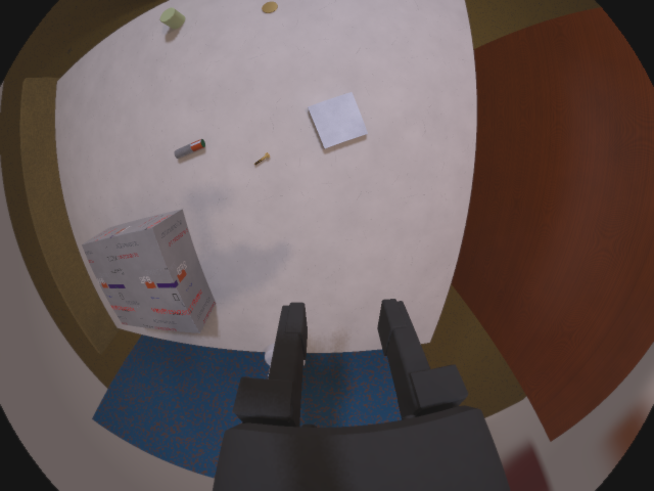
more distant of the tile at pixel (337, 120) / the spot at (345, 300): spot at (345, 300)
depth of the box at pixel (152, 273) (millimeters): 267
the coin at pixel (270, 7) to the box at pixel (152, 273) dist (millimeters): 425
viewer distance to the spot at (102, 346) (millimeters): 371
